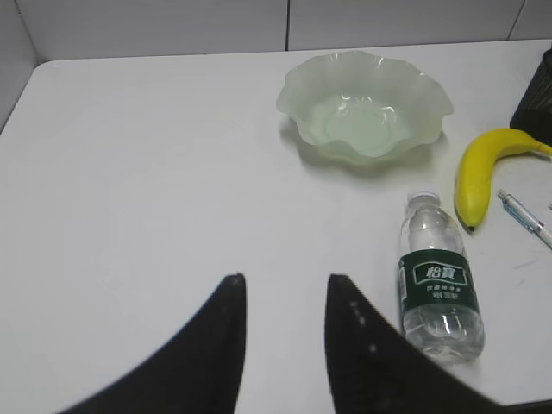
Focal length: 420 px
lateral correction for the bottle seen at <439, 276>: right
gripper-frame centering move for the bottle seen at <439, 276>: right: 13 centimetres, then down: 11 centimetres
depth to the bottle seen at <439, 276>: 35 centimetres
